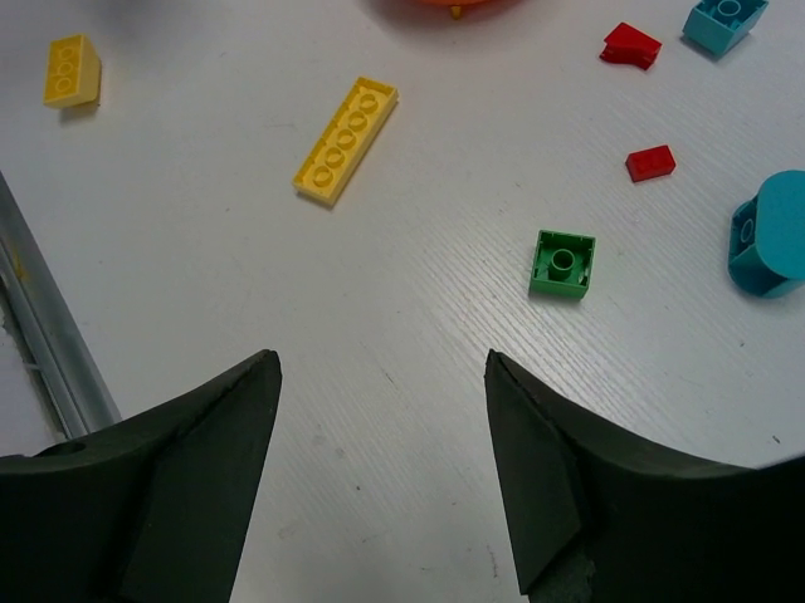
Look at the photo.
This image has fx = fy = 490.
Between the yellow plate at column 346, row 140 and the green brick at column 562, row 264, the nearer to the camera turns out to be the green brick.
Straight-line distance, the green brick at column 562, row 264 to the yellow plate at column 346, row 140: 172 mm.
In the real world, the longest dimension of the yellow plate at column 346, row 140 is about 100 mm.
